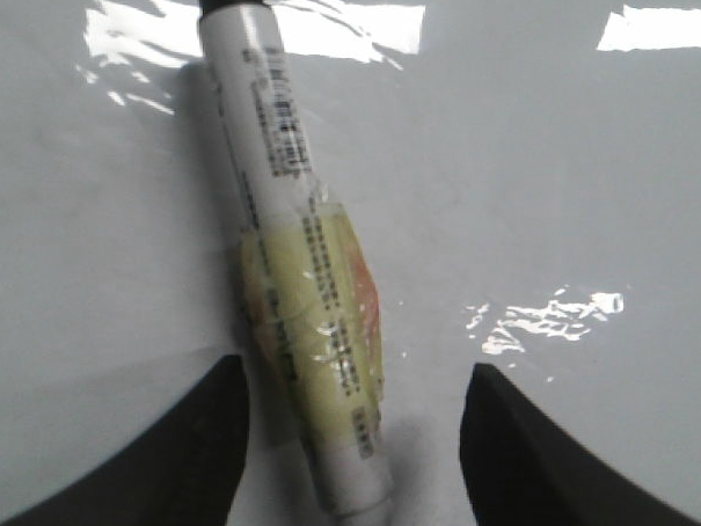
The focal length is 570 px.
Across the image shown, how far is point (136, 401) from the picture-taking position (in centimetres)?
12.2

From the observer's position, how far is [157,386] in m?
0.12

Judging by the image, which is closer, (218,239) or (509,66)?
(218,239)

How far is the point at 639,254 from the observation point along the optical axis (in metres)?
0.18

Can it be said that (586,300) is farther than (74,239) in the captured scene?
Yes

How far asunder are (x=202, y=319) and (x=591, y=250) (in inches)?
4.52

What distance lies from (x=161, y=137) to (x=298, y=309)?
5.1cm

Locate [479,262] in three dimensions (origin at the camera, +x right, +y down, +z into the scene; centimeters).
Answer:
(3.5, 0.0, 15.6)

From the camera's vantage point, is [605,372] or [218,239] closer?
[218,239]

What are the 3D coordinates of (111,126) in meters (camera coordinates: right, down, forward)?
(-0.051, -0.029, 0.123)

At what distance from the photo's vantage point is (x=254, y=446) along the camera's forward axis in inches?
5.16

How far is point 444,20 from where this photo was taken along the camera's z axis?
6.13 inches

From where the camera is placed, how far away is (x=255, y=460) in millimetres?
131

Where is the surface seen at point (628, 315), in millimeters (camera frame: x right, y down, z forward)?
(85, 16, 175)

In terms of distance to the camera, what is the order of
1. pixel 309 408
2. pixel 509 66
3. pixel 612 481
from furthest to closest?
pixel 509 66 → pixel 309 408 → pixel 612 481

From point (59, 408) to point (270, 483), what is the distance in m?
0.05

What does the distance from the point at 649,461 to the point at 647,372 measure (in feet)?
0.09

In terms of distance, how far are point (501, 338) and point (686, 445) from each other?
0.08 metres

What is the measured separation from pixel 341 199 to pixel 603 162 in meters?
0.09

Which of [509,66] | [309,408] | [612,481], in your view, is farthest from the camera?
[509,66]

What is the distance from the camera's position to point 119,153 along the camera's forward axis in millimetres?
123

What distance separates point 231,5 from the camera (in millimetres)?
104

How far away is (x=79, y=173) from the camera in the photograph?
4.72 inches
